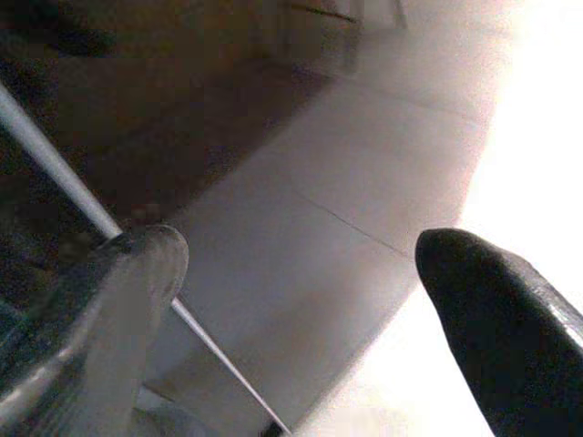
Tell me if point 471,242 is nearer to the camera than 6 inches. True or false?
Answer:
True.
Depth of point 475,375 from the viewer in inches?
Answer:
3.0
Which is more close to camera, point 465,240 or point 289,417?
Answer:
point 465,240
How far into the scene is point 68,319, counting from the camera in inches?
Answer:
2.3
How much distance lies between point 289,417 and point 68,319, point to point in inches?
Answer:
29.6
